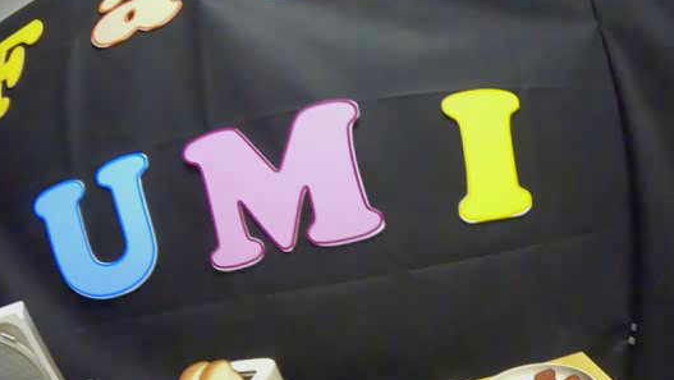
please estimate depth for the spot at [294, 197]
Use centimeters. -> 78.7 cm
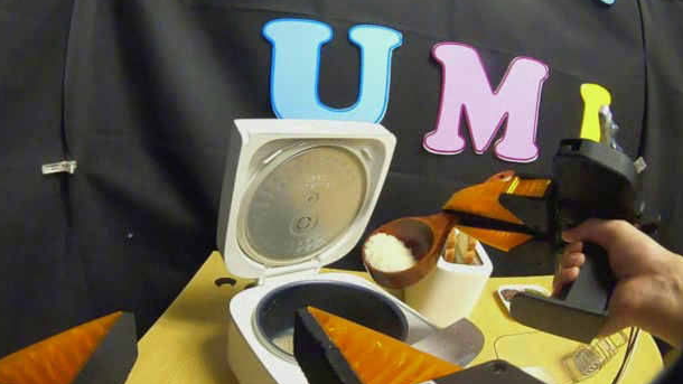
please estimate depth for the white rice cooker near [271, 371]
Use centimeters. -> 34.9 cm
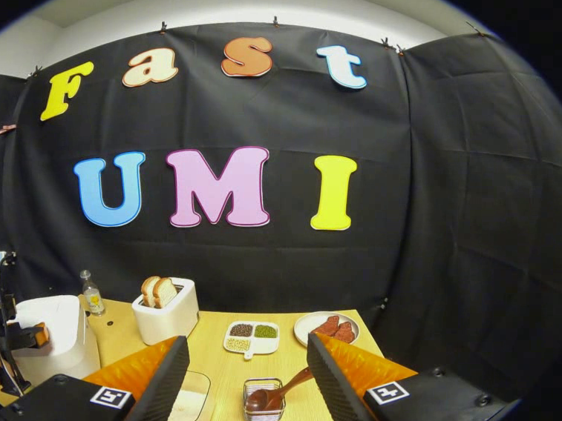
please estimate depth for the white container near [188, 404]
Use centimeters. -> 30.1 cm
